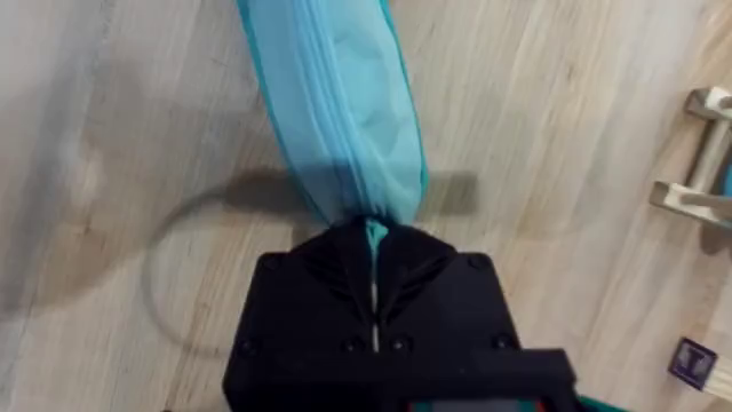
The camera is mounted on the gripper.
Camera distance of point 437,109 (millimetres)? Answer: 273 mm
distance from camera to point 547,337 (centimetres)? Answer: 30.1 cm
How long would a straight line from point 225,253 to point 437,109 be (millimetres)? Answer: 166 mm
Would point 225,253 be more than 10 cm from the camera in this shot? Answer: yes
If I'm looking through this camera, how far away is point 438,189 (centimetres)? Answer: 28.0 cm
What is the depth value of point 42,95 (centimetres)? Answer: 24.7 cm
